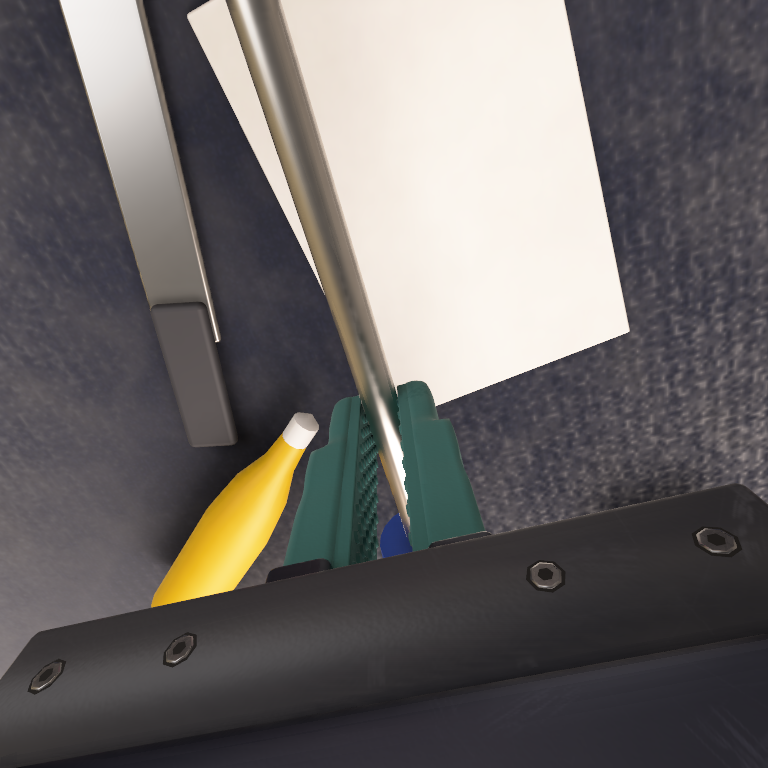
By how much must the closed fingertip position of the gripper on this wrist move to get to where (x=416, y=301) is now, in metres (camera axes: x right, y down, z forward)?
(0.017, -0.056, 0.085)

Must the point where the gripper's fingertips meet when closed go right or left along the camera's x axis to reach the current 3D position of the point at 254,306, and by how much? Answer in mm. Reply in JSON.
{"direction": "left", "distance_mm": 73}

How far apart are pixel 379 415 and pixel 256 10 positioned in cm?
10.5

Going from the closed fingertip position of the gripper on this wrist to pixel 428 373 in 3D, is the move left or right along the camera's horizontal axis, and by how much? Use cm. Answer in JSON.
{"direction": "right", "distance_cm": 2.5}

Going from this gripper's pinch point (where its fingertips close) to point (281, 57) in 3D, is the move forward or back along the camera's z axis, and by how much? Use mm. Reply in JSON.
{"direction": "back", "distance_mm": 54}

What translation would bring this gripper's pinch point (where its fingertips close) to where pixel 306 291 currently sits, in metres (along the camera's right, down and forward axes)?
(-0.043, -0.061, 0.084)

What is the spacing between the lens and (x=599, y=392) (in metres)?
0.266

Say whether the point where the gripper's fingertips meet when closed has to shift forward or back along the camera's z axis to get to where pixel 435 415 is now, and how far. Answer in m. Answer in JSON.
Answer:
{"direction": "back", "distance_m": 0.024}

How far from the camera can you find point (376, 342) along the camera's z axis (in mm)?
130

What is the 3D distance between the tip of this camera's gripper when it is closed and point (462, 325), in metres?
0.110

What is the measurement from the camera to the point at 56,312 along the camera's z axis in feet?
0.785

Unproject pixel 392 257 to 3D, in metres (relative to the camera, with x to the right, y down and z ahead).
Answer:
(0.004, -0.066, 0.227)

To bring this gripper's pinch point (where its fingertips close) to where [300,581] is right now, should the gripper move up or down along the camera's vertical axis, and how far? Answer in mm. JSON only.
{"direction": "down", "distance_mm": 19}

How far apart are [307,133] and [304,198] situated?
1.5cm

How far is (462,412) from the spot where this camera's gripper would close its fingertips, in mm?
127

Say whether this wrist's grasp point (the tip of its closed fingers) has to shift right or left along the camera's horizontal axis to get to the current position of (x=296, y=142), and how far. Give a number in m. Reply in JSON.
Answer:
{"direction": "left", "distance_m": 0.022}

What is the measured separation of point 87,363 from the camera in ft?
0.828

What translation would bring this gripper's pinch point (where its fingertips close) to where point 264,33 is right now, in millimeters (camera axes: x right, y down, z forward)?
(-27, -88, -56)

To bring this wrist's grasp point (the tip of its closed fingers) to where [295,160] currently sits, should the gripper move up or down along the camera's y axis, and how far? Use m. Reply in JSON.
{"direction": "up", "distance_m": 0.066}
